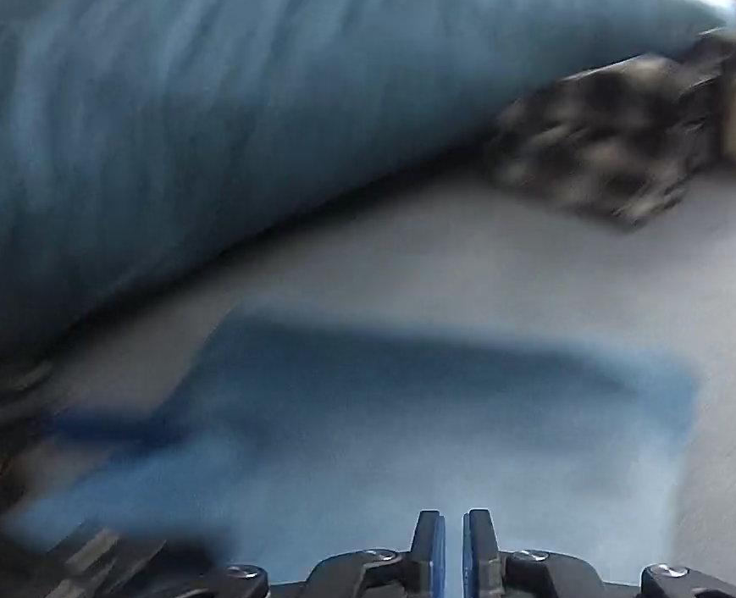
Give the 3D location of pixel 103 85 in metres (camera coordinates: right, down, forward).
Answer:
(-0.223, -0.180, 0.470)

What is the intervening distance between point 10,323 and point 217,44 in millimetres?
290

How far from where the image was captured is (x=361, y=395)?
0.261 m

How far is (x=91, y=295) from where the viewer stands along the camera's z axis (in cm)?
47.7

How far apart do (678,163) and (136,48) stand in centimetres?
46.8

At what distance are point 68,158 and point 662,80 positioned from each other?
1.562 ft

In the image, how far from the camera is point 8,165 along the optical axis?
428 millimetres

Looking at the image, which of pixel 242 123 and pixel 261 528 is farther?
pixel 242 123

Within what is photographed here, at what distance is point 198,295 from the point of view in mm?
490

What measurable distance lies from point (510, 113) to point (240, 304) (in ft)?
0.951

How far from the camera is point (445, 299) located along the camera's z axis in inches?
15.26

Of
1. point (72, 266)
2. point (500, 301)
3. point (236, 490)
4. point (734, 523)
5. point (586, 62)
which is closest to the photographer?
point (734, 523)

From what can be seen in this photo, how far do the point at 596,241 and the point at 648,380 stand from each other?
0.631ft

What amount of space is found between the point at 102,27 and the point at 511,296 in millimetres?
438

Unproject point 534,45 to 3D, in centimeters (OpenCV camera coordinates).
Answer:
(15.0, -24.7, 55.2)

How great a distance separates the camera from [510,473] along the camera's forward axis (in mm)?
215

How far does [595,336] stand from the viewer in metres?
0.317

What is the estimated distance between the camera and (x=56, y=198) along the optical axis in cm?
44.1

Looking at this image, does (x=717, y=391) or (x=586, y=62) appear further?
(x=586, y=62)

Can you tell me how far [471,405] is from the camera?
244mm

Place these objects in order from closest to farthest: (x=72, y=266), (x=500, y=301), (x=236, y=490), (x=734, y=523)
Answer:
1. (x=734, y=523)
2. (x=236, y=490)
3. (x=500, y=301)
4. (x=72, y=266)

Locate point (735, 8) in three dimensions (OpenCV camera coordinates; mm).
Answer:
(459, -400, 656)
